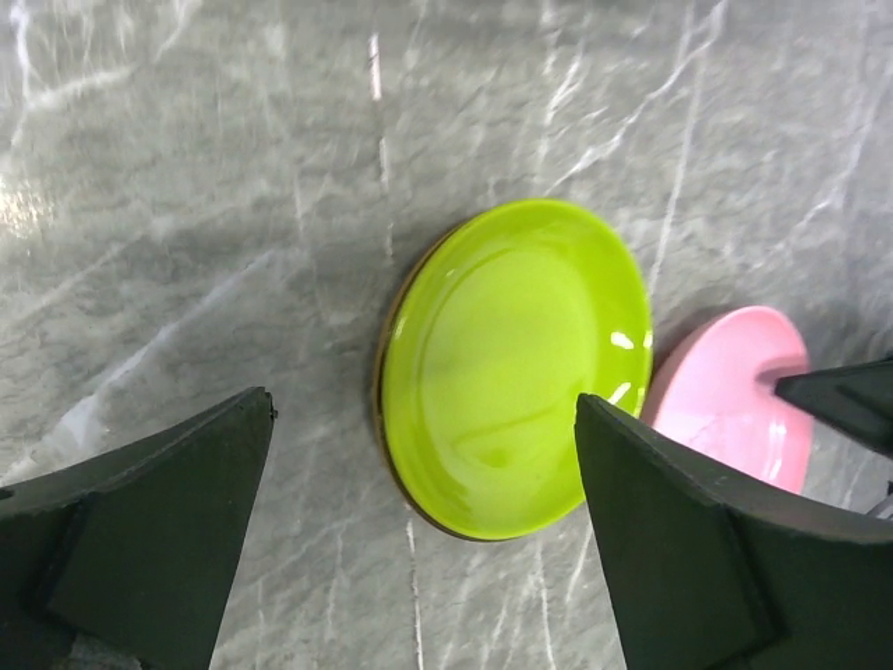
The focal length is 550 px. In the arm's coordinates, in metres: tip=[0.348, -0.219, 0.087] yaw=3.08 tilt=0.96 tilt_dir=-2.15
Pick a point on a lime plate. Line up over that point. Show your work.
Lime plate: pixel (509, 369)
Where the gripper would land: (319, 370)
Error right in the picture ≈ 0.088 m
Error up in the picture ≈ -0.005 m
Picture right, in the arm's axes = (cos(yaw), sin(yaw)) = (cos(3.08), sin(3.08)) = (-0.998, 0.062)
Picture up, in the arm's axes = (-sin(yaw), cos(yaw)) = (-0.062, -0.998)
Move = error right · picture right + error up · picture up = 0.088 · (-0.998, 0.062) + (-0.005) · (-0.062, -0.998) = (-0.088, 0.010) m
New position = tip + move = (0.348, -0.219) + (-0.088, 0.010) = (0.260, -0.209) m
Length of the move = √((-0.088)² + 0.010²) = 0.089 m
Already lined up (within 0.02 m)? 0.089 ≥ 0.02, so no
